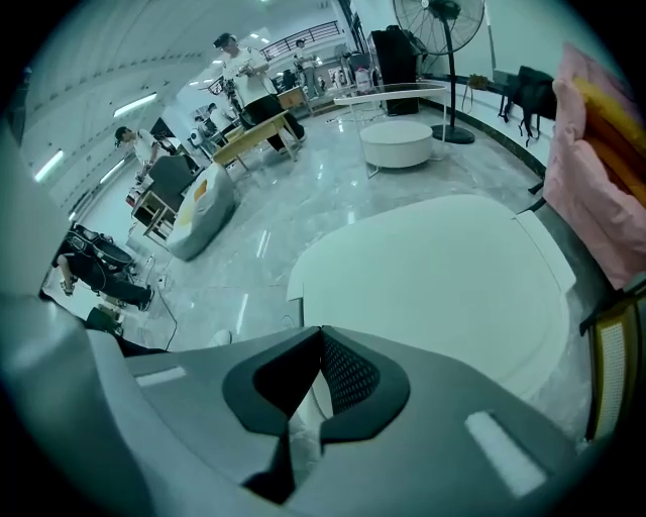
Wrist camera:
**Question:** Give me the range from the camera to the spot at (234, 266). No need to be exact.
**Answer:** 0.82 m

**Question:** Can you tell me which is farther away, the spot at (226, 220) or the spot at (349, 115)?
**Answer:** the spot at (349, 115)

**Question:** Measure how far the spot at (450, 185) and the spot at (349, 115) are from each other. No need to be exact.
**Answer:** 2.28 m

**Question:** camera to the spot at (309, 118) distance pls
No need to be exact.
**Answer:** 2.82 m

